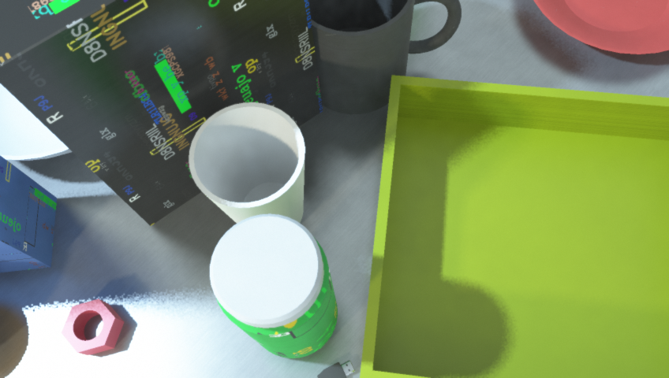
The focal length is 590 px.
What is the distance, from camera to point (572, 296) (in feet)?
1.33

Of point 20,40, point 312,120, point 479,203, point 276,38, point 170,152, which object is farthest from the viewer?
point 312,120

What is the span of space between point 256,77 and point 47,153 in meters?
0.16

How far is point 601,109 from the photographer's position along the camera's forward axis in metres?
0.42

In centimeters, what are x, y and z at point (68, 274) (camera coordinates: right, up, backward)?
(-19.4, -6.2, -43.0)

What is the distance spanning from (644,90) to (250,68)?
12.27 inches

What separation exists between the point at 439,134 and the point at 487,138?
3.6 cm

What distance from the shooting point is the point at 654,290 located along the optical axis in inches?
15.87

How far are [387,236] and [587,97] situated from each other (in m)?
0.17

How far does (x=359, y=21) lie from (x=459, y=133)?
12.6 cm

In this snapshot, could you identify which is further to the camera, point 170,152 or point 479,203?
point 479,203

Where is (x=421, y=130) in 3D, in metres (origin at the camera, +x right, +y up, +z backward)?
(0.067, 0.045, -0.458)

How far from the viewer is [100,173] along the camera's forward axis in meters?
0.35

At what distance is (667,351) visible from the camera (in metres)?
0.39

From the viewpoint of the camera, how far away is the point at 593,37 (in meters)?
0.47

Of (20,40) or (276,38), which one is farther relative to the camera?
(276,38)

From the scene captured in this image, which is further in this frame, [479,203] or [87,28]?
[479,203]

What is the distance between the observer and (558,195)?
1.418 feet

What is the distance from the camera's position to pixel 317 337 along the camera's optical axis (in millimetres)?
357

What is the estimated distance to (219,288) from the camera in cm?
28.7

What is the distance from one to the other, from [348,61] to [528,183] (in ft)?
0.53

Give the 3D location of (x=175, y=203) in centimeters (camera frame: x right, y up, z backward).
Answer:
(-11.8, -1.1, -43.8)

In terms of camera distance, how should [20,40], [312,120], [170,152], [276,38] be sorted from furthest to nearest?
[312,120] → [170,152] → [276,38] → [20,40]
